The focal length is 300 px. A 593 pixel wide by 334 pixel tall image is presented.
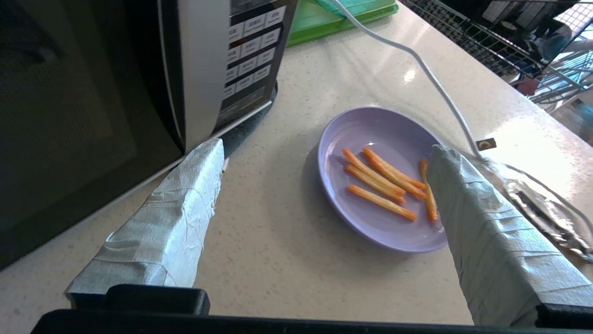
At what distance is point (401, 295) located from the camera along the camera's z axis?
31.5 cm

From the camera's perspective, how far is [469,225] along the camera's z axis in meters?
0.094

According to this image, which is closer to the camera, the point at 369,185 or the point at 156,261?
the point at 156,261

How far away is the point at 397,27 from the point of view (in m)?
0.566

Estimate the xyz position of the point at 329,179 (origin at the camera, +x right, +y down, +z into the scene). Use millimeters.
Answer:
(39, 13, 355)

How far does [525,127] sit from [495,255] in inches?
22.06

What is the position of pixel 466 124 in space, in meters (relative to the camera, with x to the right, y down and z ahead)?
(0.256, -0.067, 0.446)

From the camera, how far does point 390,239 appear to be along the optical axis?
1.088 feet

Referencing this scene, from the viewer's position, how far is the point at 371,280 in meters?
0.315

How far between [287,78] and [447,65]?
32.2cm

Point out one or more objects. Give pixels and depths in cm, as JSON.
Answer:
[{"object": "small round lilac plate", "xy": [370, 139], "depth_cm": 40.1}]

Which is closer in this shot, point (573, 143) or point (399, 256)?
point (399, 256)

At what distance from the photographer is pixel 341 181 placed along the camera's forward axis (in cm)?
35.9

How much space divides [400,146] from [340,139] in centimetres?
8.9

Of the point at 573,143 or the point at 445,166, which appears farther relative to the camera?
the point at 573,143

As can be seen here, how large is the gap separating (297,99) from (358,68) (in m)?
0.134

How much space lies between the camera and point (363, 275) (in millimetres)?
315

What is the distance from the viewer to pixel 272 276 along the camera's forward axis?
288 mm
